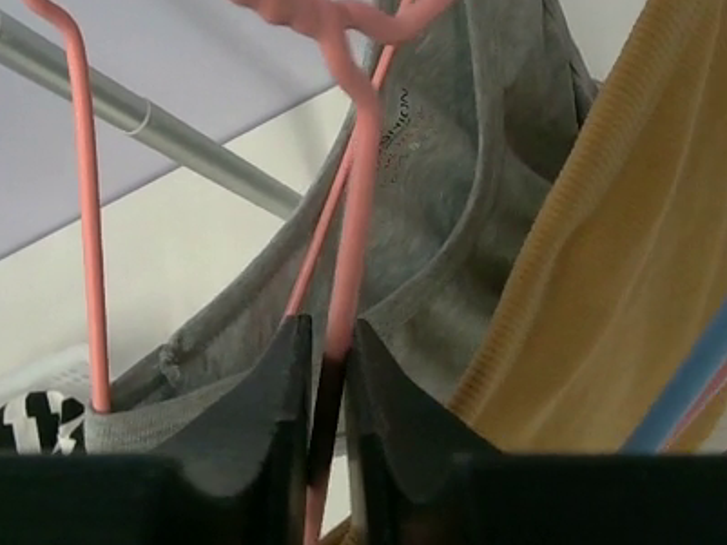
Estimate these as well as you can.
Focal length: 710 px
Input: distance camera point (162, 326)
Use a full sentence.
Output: By my estimate, point (162, 326) is 694 millimetres from the camera.
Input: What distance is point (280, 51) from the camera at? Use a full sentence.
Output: Point (280, 51) is at a depth of 603 millimetres.
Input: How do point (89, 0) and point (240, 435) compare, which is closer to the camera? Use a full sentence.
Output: From the camera's viewpoint, the closer of point (89, 0) and point (240, 435) is point (240, 435).
